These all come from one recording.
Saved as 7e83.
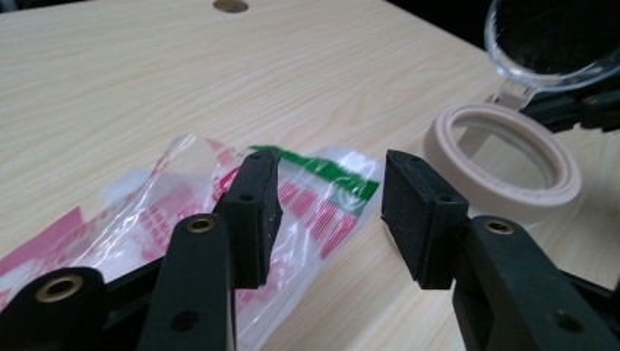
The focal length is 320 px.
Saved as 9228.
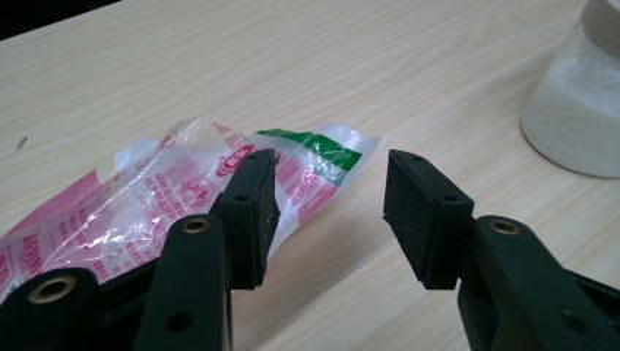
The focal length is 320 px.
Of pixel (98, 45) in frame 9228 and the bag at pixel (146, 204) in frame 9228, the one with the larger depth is pixel (98, 45) in frame 9228.
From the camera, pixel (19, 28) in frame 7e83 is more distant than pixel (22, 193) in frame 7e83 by 121 mm.
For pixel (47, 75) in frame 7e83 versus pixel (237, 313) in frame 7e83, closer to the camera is pixel (237, 313) in frame 7e83.
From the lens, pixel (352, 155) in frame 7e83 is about 175 mm away.
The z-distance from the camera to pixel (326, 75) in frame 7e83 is 363 mm.
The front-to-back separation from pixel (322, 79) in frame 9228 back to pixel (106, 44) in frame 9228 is 69 mm.
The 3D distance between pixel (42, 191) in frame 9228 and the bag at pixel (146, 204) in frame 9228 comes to 124 mm.
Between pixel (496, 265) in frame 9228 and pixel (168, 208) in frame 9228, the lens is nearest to pixel (496, 265) in frame 9228.
